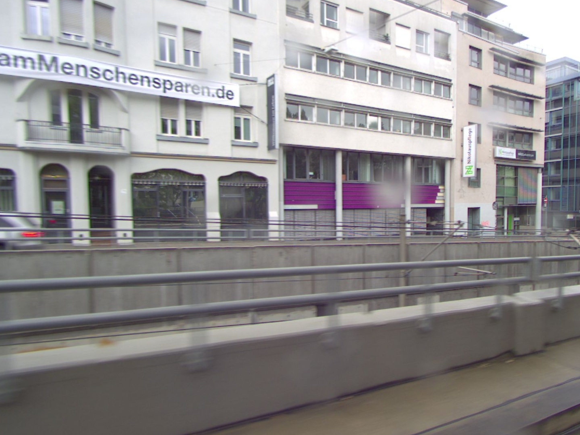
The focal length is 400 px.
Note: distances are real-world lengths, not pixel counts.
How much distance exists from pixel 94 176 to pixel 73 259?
14.0 meters

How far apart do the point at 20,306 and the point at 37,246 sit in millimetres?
2459

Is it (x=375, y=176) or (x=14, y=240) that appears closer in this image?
(x=14, y=240)

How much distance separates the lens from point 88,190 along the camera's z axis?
21.9 metres

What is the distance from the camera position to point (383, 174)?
1419 inches

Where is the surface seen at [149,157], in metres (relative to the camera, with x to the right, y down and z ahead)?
(-6.99, -2.90, 20.73)

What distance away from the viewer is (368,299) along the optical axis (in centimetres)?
1332

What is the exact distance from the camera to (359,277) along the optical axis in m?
13.2

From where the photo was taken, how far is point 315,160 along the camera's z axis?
107ft

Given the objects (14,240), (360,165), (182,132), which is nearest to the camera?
(14,240)

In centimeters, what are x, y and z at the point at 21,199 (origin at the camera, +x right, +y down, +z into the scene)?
(-1155, -72, 1817)

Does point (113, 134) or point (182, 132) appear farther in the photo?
point (182, 132)

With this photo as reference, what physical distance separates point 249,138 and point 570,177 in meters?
42.7

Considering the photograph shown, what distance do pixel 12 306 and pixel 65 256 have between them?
4.57 ft

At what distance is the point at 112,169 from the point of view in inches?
781

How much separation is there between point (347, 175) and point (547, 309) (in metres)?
23.8

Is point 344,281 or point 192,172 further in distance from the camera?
point 192,172

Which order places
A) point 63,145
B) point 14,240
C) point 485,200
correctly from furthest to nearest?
point 485,200
point 63,145
point 14,240

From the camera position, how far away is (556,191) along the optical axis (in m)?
47.7

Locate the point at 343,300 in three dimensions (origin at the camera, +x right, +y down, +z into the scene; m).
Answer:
(1.75, 2.61, 12.83)

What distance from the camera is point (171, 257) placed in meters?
10.4

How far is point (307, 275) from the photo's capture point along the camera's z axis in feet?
40.1

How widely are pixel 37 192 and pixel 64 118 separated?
3.49 metres
